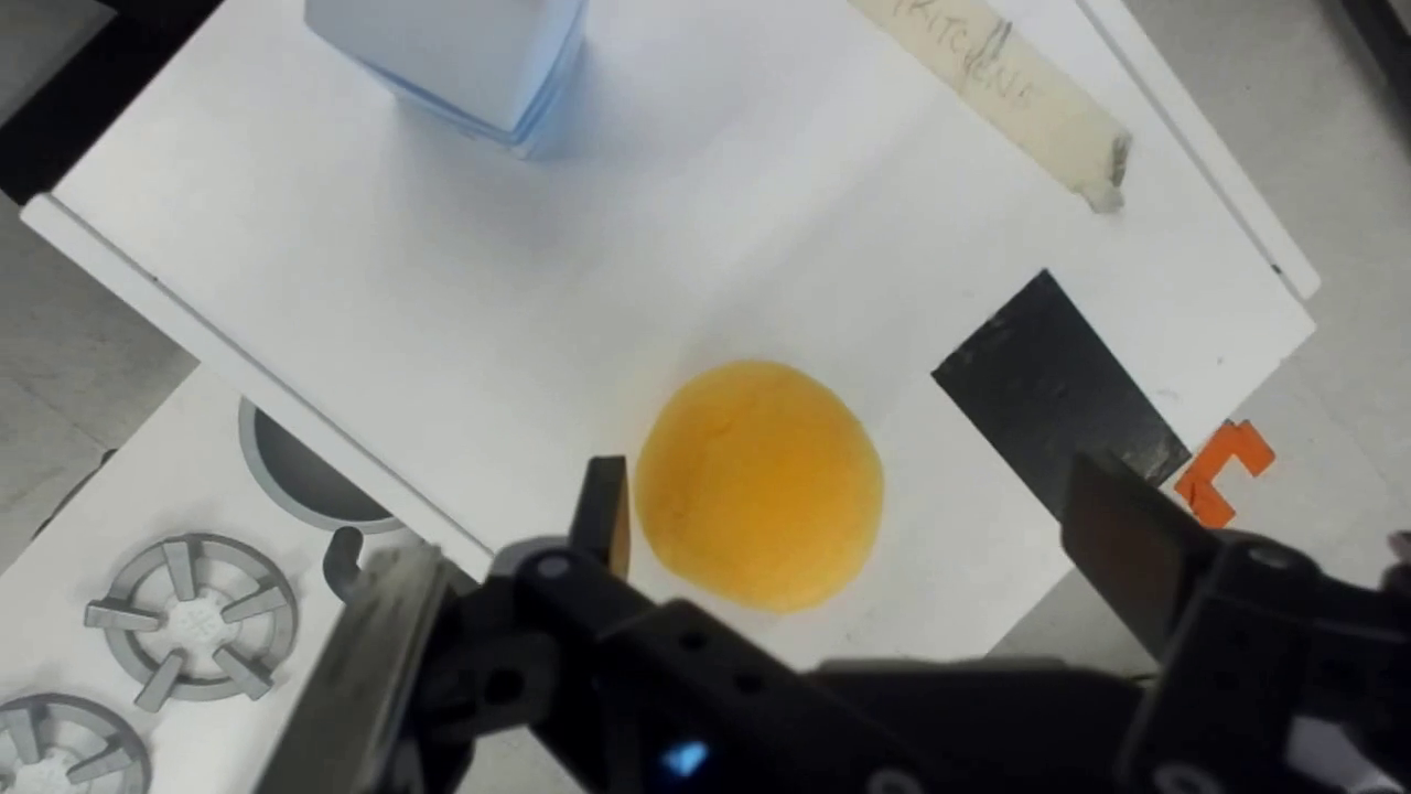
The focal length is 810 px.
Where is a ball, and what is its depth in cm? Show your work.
Location: (761, 485)
Edges: (650, 429), (874, 541)
Size in the image = sqrt((874 - 650)^2 + (541 - 429)^2) = 250 px
Real size: about 6.6 cm
Distance = focal length * real size / size in the image = 810 * 6.6 / 250 = 21.4 cm
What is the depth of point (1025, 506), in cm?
27.9
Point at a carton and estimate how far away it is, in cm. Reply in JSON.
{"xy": [463, 54], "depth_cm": 14.0}
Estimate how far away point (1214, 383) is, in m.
0.28
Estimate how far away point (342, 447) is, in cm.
22.9
